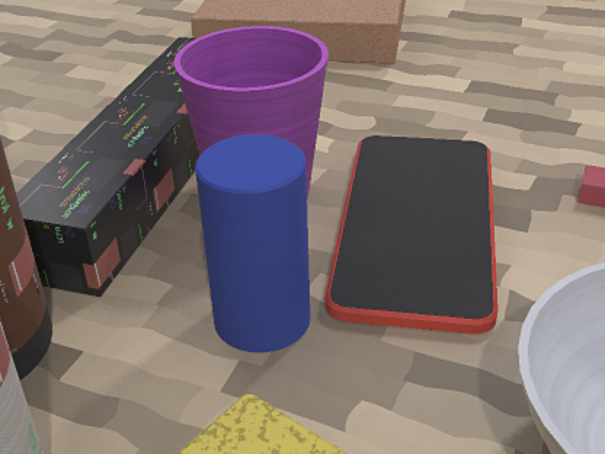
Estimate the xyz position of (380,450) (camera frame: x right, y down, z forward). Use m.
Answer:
(0.028, 0.081, 0.294)

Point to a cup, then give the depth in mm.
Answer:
(255,67), 423 mm

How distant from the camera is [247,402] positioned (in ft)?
0.89

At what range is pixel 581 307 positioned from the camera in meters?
0.30

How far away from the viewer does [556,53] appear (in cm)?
56.6

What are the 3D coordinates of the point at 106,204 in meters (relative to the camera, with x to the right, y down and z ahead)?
(-0.088, -0.010, 0.359)

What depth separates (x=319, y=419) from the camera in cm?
30.6

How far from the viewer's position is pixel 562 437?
24.2 cm

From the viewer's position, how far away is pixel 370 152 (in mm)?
449

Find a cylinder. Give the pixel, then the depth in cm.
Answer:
(256,240), 30.0 cm

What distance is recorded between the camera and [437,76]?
1.779 ft

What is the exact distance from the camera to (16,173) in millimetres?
457
